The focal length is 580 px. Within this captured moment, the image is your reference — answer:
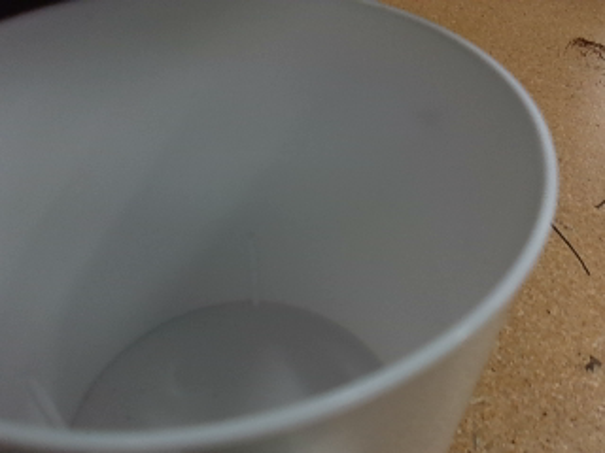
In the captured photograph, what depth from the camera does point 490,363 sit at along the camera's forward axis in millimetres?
226

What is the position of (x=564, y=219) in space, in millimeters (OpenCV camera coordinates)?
(129, -3, 297)

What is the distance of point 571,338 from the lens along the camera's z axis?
23.7 centimetres

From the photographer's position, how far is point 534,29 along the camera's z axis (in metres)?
0.500

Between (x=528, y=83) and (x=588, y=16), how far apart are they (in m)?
0.172

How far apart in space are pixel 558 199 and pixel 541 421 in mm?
143

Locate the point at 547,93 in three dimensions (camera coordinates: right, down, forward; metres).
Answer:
(0.164, -0.093, 0.407)

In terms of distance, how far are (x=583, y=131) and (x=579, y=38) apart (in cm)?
16.3

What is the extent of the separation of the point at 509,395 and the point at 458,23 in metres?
0.379

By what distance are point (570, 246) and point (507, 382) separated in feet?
0.310

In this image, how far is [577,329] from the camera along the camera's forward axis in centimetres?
24.1

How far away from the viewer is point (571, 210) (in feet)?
0.997

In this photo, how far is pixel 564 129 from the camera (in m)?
0.369

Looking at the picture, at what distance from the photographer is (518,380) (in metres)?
0.220

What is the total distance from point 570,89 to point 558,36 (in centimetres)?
10.2

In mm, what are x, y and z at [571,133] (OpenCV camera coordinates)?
(163, -58, 365)

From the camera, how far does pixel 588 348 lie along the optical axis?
0.233 meters

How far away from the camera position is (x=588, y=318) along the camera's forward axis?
24.6cm
